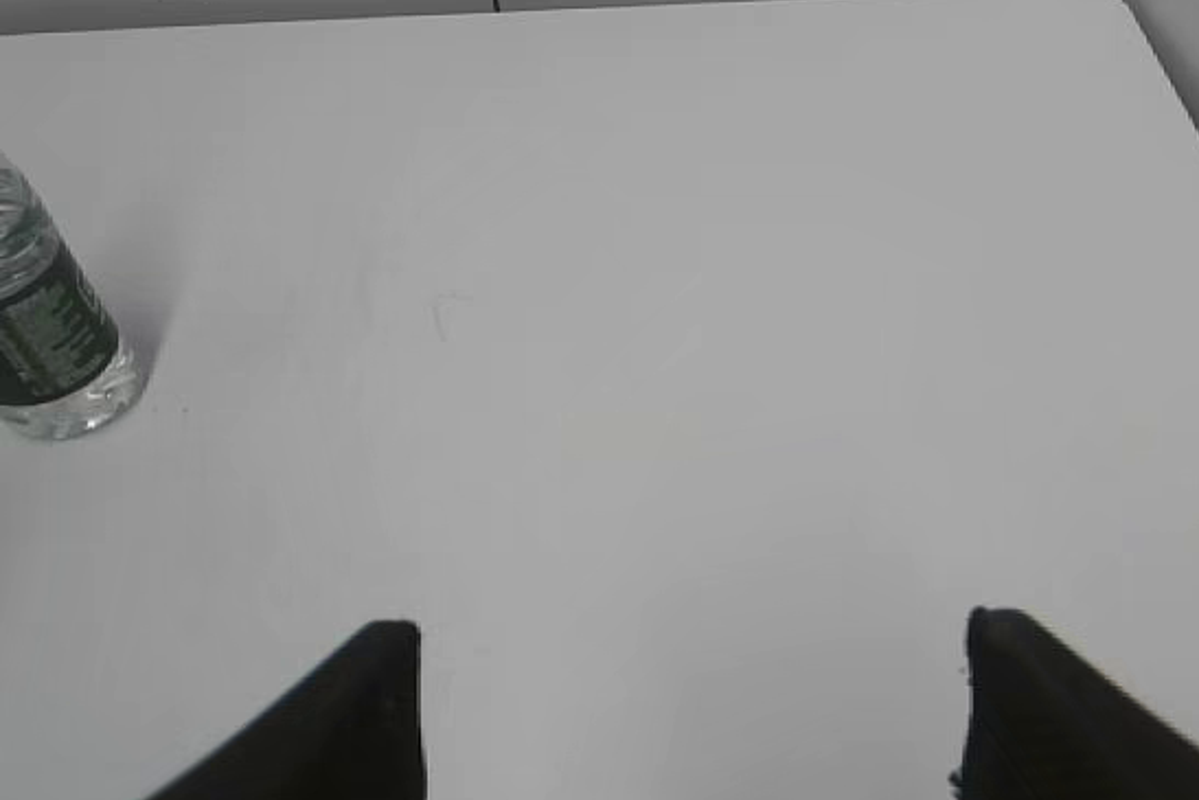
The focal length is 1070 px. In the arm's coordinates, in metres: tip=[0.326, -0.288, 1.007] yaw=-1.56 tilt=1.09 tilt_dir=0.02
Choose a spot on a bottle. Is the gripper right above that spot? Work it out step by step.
Bottle: pixel (49, 332)
Spot straight below the gripper: below the image
Offset right in the image ~ -0.236 m
Offset up in the image ~ 0.239 m
Image right, in the arm's axes = (cos(yaw), sin(yaw)) = (cos(-1.56), sin(-1.56)) = (0.011, -1.000)
Image up, in the arm's axes = (-sin(yaw), cos(yaw)) = (1.000, 0.011)
Move = offset right * image right + offset up * image up = -0.236 * (0.011, -1.000) + 0.239 * (1.000, 0.011) = (0.236, 0.239) m
Goal = tip + move = (0.326, -0.288) + (0.236, 0.239) = (0.562, -0.049) m
Length of the move = sqrt(0.236**2 + 0.239**2) = 0.336 m
Lined up (within 0.02 m)? 0.336 >= 0.02, so no
